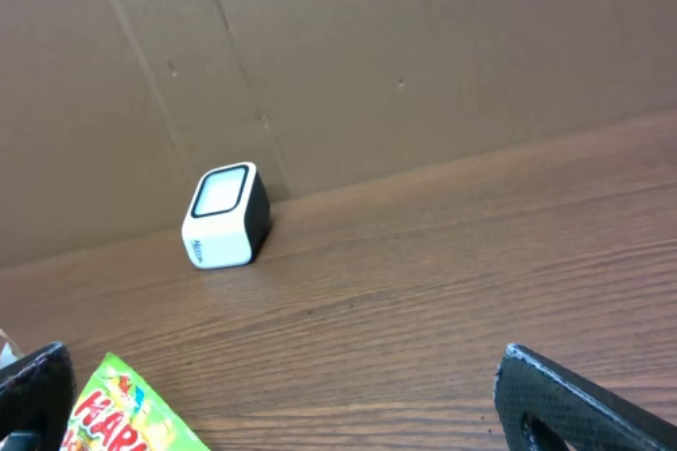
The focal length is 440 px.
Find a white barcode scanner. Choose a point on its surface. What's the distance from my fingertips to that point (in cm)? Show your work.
Where the fingertips would meet: at (281, 367), depth ≈ 9.5 cm
White barcode scanner: at (225, 226), depth ≈ 51.6 cm
Ahead = object depth − fingertip depth = 51.6 − 9.5 = 42.1 cm
Right of the fingertips ≈ -6.7 cm
Down from the fingertips ≈ -1.1 cm
Distance = √(ahead² + right² + down²) = √(42.1² + (-6.7)² + (-1.1)²) = 42.6 cm
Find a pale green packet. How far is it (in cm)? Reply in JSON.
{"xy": [123, 419], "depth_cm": 31.8}
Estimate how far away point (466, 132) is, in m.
0.573
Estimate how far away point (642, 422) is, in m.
0.061
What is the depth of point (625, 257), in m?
0.335
